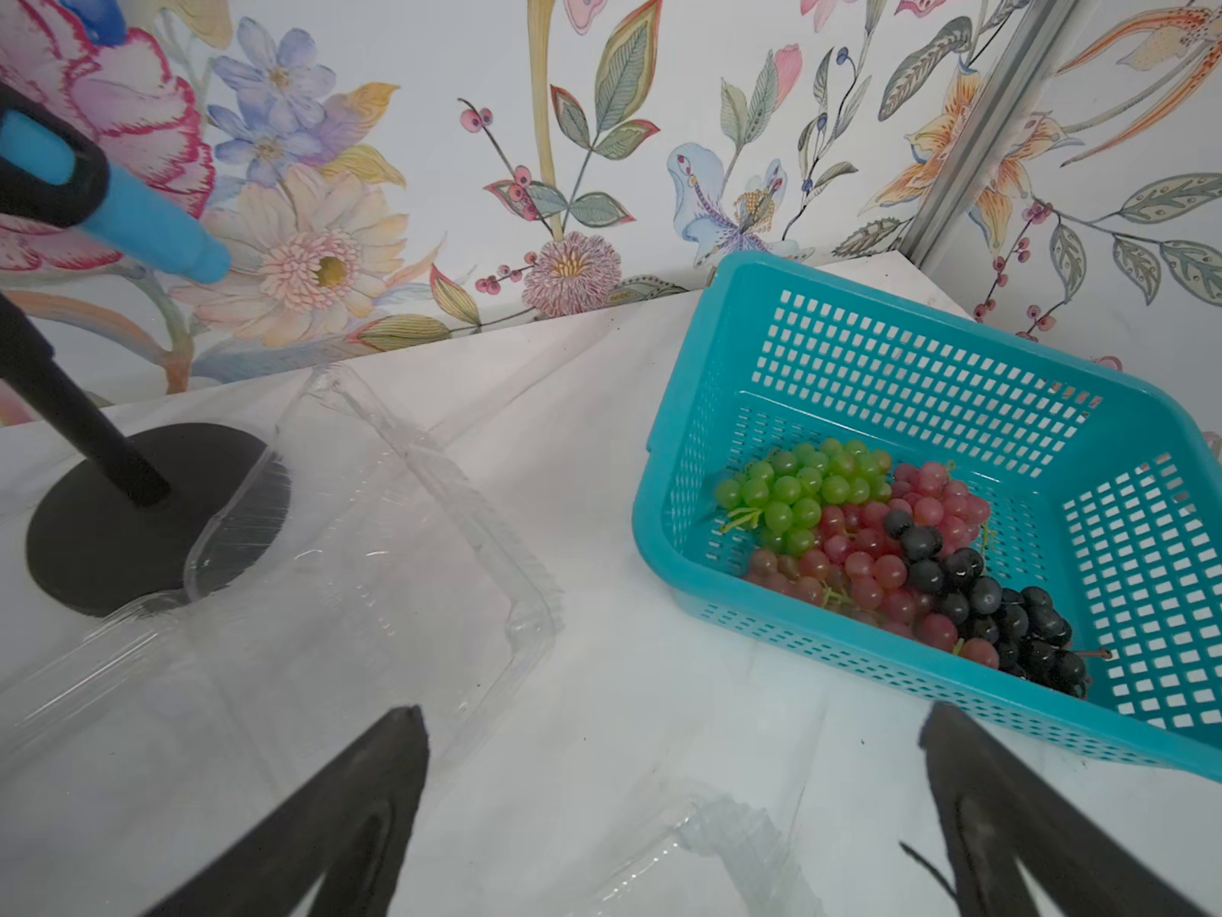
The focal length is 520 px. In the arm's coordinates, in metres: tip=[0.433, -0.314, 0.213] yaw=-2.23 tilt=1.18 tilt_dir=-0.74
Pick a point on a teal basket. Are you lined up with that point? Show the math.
Teal basket: pixel (813, 358)
Going straight down, the gripper lands at: (597, 845)
Gap right in the image ~ 0.136 m
Gap up in the image ~ 0.289 m
Image right, in the arm's axes = (cos(yaw), sin(yaw)) = (cos(-2.23), sin(-2.23)) = (-0.612, -0.790)
Image up, in the arm's axes = (-sin(yaw), cos(yaw)) = (0.790, -0.612)
Move = gap right * image right + gap up * image up = 0.136 * (-0.612, -0.790) + 0.289 * (0.790, -0.612) = (0.145, -0.284) m
New position = tip + move = (0.433, -0.314) + (0.145, -0.284) = (0.578, -0.598) m
Distance to move = sqrt(0.145**2 + (-0.284)**2) = 0.319 m
Lined up (within 0.02 m)? 0.319 >= 0.02, so no
